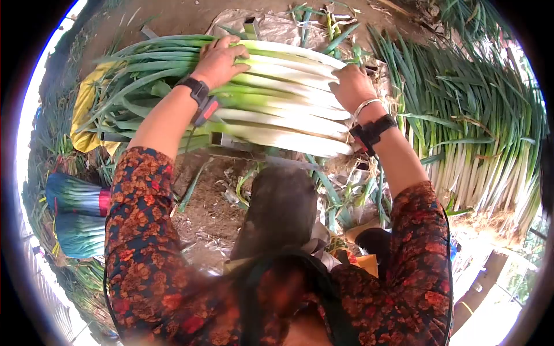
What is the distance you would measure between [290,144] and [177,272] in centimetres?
33.9

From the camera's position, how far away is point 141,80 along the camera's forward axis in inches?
9.92

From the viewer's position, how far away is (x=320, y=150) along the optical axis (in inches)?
16.31

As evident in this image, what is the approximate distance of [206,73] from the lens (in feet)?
0.82

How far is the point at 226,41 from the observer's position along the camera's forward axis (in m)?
0.27

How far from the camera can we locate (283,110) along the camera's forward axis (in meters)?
0.38

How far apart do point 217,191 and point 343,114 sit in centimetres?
60.8

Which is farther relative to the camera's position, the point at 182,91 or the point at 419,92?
the point at 419,92

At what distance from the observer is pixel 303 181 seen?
11.17 inches

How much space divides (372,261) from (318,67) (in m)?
0.58

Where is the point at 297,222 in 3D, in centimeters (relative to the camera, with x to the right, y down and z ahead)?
(2.2, 7.5, 28.7)

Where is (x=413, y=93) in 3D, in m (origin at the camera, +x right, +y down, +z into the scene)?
(0.626, -0.406, 0.613)

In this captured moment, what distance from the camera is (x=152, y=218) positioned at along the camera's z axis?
0.16 m

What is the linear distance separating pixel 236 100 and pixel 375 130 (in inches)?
11.26

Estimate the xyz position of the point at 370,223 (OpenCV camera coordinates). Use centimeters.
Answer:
(39.7, 21.2, 72.8)

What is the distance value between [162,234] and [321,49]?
0.89 metres

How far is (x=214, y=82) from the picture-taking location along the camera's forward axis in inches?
10.54

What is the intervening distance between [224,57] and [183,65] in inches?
4.31

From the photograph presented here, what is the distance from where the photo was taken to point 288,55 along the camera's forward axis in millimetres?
363
